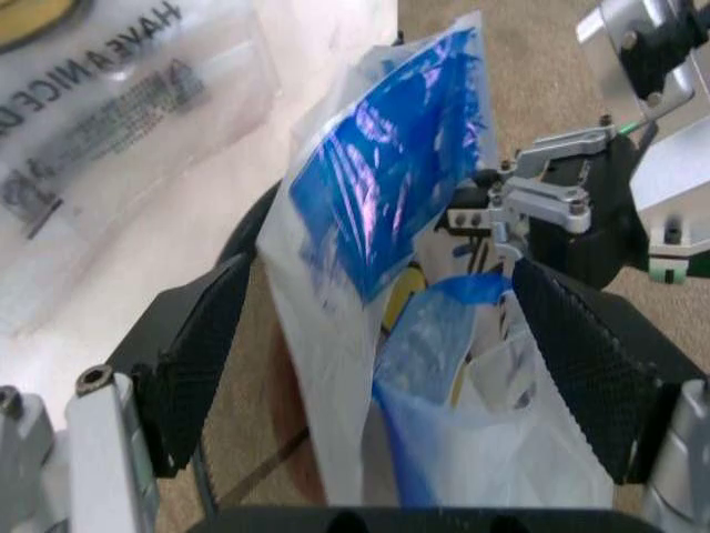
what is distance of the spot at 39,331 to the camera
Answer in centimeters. approx. 37.9 centimeters
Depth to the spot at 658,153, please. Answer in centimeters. approx. 14.9 centimeters
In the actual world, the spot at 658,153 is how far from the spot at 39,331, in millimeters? approx. 522 millimeters
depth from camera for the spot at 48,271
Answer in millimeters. approx. 346 millimeters
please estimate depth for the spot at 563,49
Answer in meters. approx. 0.711 meters
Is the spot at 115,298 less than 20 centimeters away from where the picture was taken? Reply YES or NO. NO
